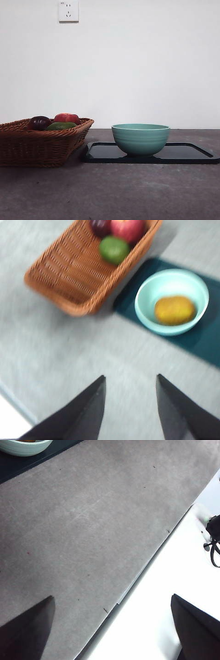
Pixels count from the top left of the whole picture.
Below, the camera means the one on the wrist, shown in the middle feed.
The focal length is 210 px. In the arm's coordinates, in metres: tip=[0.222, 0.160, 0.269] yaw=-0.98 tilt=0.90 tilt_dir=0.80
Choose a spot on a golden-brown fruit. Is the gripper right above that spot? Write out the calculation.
Golden-brown fruit: pixel (175, 310)
Spot straight below the gripper: (167, 423)
Gap right in the picture ≈ 0.030 m
Gap up in the picture ≈ 0.171 m
Picture right, in the arm's axes = (cos(yaw), sin(yaw)) = (cos(-0.98), sin(-0.98)) = (0.557, -0.830)
Picture up, in the arm's axes = (-sin(yaw), cos(yaw)) = (0.830, 0.557)
Move = gap right × picture right + gap up × picture up = 0.030 × (0.557, -0.830) + 0.171 × (0.830, 0.557) = (0.159, 0.070) m
Target = tip + move = (0.222, 0.160) + (0.159, 0.070) = (0.381, 0.230) m
Length of the move = √(0.159² + 0.070²) = 0.174 m
Lined up (within 0.02 m)? 0.174 ≥ 0.02, so no
